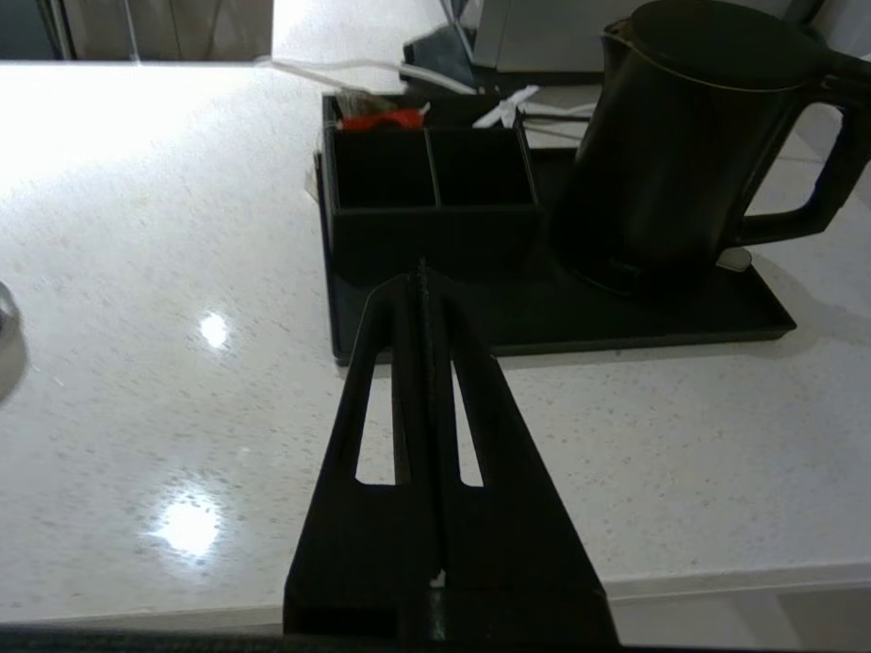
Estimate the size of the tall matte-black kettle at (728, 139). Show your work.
Physical size ≈ 19.5 cm
Edge pixels: (688, 283), (764, 13)
Apparent size = sqrt((764 - 688)^2 + (283 - 13)^2) = 280 px
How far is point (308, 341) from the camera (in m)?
0.444
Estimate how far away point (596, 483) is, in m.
0.386
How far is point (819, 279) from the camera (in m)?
0.524
